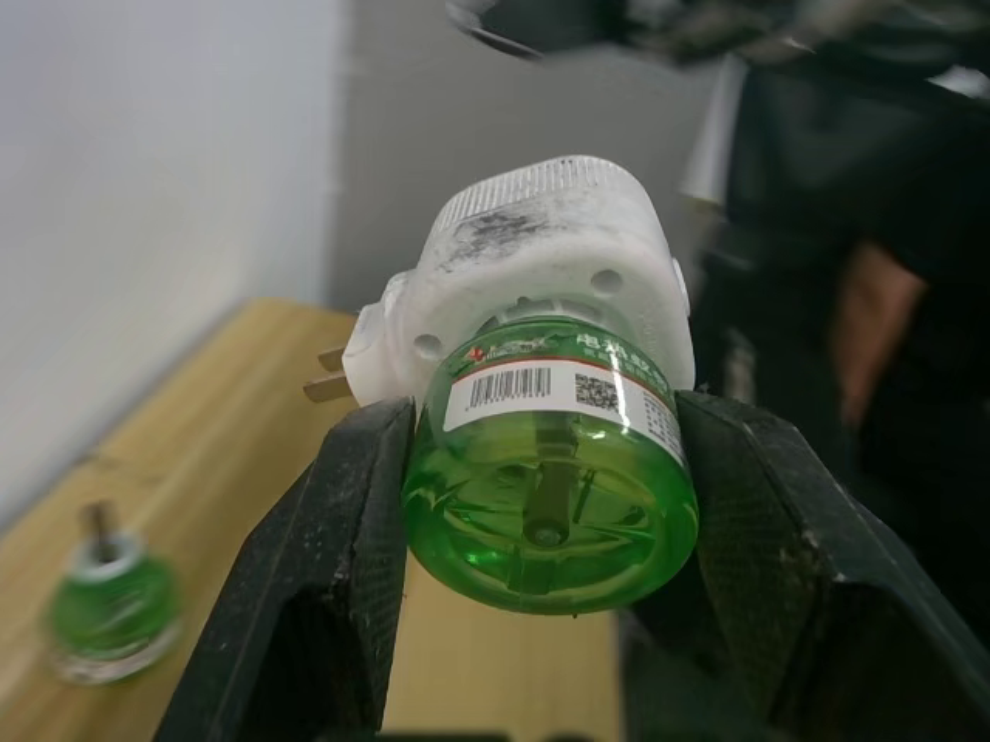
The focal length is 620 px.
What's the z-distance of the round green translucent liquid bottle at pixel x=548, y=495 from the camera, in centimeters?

8.3cm

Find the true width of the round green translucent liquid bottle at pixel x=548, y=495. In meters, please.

0.038m

